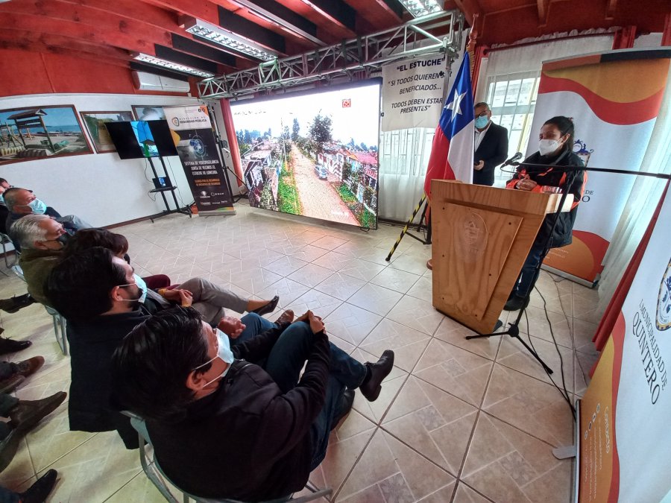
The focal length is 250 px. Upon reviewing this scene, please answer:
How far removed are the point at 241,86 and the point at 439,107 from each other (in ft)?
13.4

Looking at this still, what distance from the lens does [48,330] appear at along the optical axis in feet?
7.90

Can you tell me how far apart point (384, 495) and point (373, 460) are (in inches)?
5.6

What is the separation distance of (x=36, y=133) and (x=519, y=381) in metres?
7.44

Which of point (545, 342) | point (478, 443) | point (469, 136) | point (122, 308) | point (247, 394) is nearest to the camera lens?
point (247, 394)

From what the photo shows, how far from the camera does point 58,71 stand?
4.27 meters

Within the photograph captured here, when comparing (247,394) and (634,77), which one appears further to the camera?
(634,77)

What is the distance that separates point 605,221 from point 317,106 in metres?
3.69

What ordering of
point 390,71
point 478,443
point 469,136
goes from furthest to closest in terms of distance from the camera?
point 390,71, point 469,136, point 478,443

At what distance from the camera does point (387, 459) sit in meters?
1.32

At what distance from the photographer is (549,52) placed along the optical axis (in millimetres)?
2652

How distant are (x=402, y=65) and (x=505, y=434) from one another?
403 centimetres

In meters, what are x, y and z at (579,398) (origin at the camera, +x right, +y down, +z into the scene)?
(1.51, 0.91, 1.55)

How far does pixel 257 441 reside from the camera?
0.71 metres

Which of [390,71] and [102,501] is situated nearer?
[102,501]

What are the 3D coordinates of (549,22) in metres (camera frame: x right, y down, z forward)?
(2.22, -2.37, 2.59)

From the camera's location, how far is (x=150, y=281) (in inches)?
75.4

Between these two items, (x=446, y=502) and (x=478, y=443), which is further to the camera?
(x=478, y=443)

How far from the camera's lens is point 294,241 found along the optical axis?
4102 mm

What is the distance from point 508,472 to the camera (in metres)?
1.24

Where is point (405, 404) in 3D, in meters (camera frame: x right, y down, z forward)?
(0.44, 0.96, 1.58)

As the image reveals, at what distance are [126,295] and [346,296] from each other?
1840mm

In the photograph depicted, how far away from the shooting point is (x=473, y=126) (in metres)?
2.33
